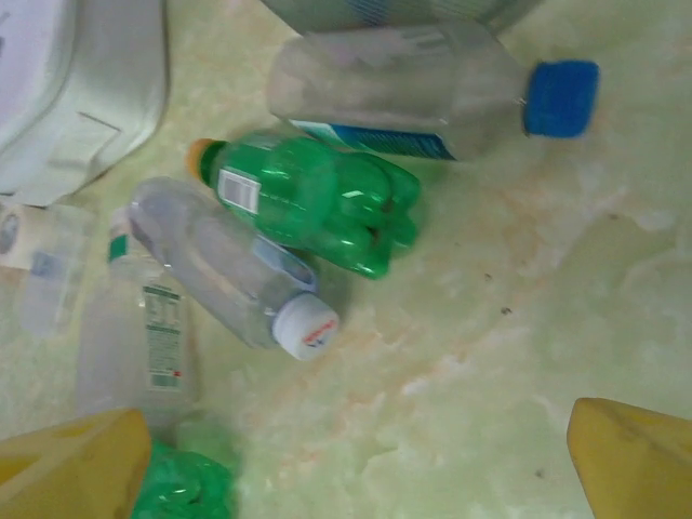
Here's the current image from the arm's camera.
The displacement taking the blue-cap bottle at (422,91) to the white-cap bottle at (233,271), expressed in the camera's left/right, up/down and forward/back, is 9 centimetres left, 8 centimetres down and 4 centimetres forward.
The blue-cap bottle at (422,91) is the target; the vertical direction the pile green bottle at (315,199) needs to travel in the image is up.
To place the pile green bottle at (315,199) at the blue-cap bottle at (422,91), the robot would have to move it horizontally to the right in the image.
